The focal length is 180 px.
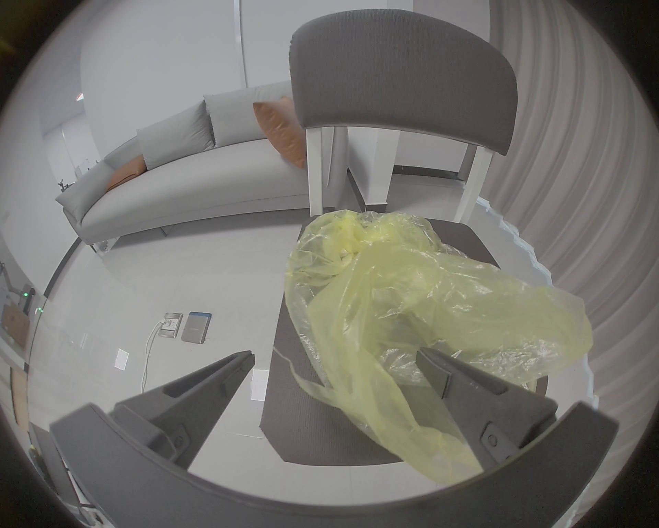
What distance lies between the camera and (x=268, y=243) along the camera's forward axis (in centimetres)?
93.8

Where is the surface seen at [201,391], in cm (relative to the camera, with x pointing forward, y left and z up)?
(5.0, 4.9, -4.9)

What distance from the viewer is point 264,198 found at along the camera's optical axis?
2.805 feet

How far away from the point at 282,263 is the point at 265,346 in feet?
1.31

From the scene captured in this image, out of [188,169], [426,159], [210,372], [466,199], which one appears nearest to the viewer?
[210,372]

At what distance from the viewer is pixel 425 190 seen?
136.1 cm

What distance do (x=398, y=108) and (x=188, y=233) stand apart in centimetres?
133.7

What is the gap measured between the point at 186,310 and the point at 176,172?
0.82 metres

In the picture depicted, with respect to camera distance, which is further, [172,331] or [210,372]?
[172,331]

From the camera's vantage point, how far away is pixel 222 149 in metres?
0.94

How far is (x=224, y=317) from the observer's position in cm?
65.5

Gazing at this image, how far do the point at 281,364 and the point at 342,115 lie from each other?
0.34 meters

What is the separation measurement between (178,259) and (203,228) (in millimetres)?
276

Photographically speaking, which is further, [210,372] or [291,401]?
[291,401]

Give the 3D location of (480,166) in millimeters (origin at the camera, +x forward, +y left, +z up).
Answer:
(263, -309, 199)

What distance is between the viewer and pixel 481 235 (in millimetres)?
989

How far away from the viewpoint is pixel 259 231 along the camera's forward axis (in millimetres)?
1007

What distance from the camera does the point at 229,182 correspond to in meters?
0.75

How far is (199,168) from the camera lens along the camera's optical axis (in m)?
0.77

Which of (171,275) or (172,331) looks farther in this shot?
(171,275)

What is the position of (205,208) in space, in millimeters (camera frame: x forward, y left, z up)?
(852, 689, 312)

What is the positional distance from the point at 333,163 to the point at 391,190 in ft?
2.54

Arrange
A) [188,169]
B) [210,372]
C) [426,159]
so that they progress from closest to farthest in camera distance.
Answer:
1. [210,372]
2. [188,169]
3. [426,159]
